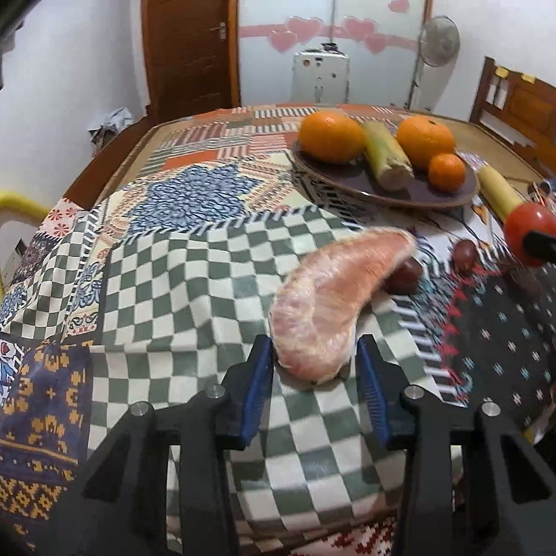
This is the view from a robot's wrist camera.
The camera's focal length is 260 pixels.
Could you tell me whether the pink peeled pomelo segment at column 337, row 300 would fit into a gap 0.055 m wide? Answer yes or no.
yes
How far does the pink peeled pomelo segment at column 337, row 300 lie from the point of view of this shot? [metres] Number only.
0.124
